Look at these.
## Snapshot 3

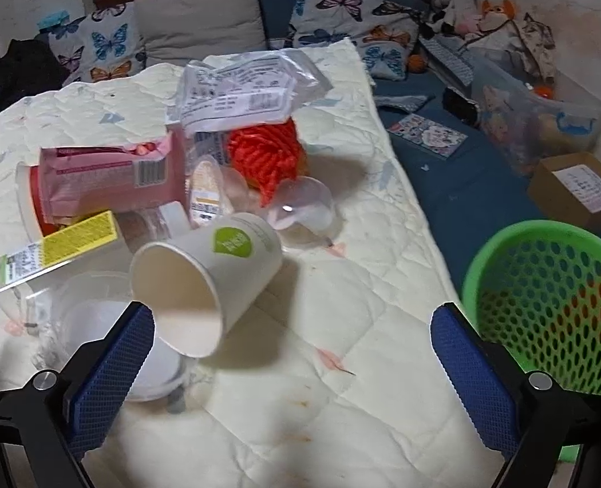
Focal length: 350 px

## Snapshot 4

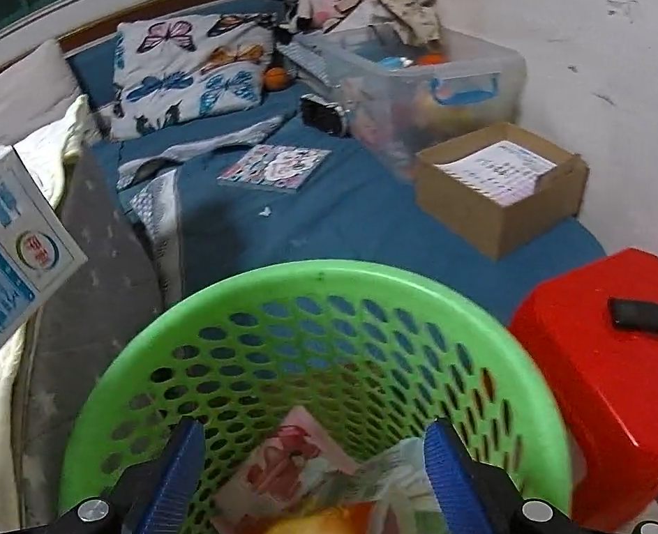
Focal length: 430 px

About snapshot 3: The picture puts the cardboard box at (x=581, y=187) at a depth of 28 in.
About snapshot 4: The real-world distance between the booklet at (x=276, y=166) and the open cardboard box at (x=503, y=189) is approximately 20 in.
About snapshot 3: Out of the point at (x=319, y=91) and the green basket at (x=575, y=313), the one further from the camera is the green basket at (x=575, y=313).
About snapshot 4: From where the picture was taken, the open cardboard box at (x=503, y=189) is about 28 in away.
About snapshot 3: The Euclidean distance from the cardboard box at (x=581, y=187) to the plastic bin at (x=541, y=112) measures 9 in.
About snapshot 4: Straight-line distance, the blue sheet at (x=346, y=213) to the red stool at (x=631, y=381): 22 in.
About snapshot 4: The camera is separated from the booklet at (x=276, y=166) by 38 in.
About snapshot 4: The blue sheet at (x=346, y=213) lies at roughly 31 in from the camera.
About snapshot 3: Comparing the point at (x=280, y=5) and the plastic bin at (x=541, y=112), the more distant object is the point at (x=280, y=5).
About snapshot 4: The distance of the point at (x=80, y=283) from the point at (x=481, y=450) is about 14 in.
